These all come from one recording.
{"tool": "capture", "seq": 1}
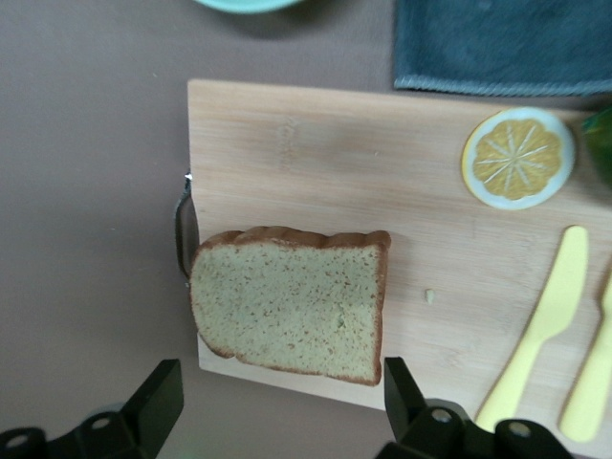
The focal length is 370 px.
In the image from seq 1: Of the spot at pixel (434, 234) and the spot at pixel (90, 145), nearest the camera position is the spot at pixel (434, 234).
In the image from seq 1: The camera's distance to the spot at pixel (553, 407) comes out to 26.5 centimetres.
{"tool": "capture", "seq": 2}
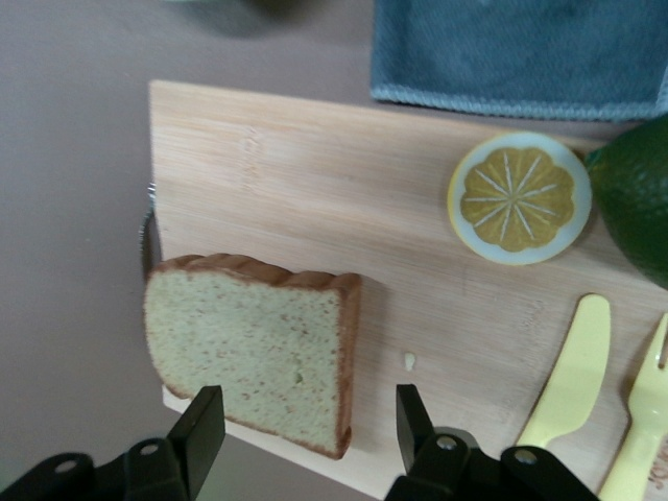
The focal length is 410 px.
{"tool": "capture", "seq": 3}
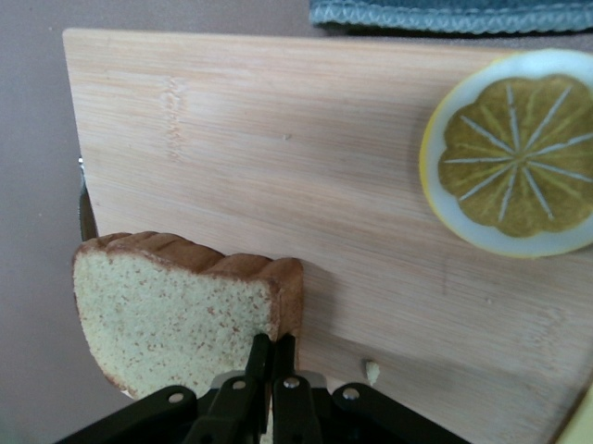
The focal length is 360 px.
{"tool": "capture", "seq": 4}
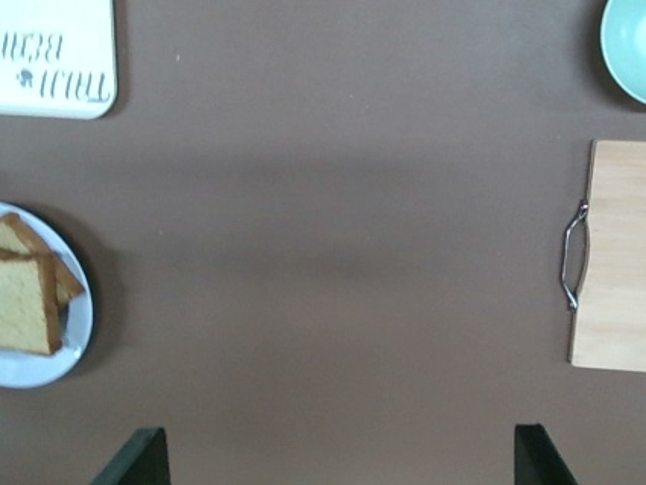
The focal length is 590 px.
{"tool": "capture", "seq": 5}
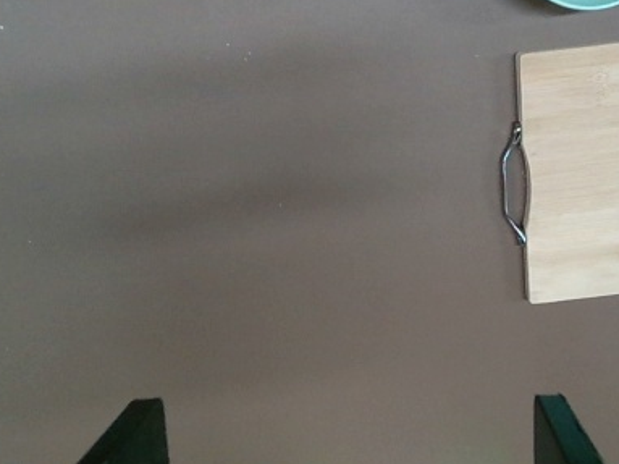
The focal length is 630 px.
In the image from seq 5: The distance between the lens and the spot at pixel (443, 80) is 51.5 centimetres.
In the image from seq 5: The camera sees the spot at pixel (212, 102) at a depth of 54.1 centimetres.
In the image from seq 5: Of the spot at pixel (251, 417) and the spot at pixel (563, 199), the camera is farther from the spot at pixel (251, 417).
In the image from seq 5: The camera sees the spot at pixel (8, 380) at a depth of 66.9 centimetres.
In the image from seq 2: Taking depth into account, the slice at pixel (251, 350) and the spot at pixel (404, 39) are 18.5 centimetres apart.
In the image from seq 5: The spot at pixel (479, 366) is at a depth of 61.9 centimetres.
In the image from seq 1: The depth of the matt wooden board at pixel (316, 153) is 23.6 centimetres.
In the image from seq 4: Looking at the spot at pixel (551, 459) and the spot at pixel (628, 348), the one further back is the spot at pixel (628, 348).
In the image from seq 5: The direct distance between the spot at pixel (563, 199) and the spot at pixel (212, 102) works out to 31.9 centimetres.
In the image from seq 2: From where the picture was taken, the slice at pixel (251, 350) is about 24.2 centimetres away.
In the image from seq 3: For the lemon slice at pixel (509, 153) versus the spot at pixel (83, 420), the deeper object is the spot at pixel (83, 420).
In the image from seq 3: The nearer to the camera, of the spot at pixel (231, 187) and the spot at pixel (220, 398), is the spot at pixel (220, 398).
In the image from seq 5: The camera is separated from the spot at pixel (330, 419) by 65.8 centimetres.
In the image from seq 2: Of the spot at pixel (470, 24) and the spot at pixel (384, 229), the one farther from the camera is the spot at pixel (384, 229).
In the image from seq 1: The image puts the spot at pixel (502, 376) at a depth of 26.4 centimetres.
